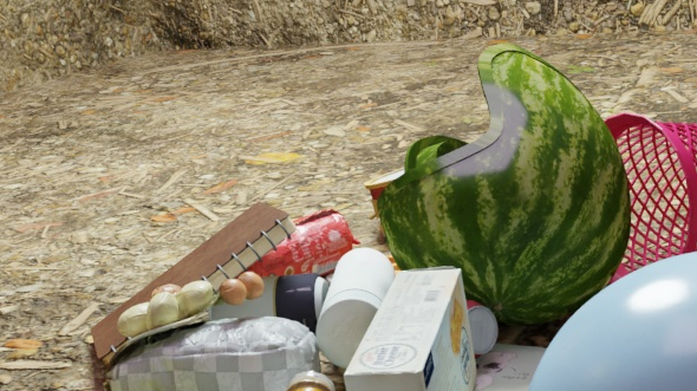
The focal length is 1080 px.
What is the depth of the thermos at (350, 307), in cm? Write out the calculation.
Opposite edges: (377, 249), (322, 353)
Actual span across the view ≈ 11.4 cm
Span in pixels = sqrt((377 - 322)^2 + (353 - 249)^2) = 118 px
Depth = focal length * actual span / span in pixels = 1080 * 11.4 / 118 = 104.3 cm
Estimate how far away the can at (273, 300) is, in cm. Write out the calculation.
Opposite edges: (211, 308), (317, 321)
Actual span across the view ≈ 10.8 cm
Span in pixels = sqrt((317 - 211)^2 + (321 - 308)^2) = 107 px
Depth = focal length * actual span / span in pixels = 1080 * 10.8 / 107 = 109.0 cm
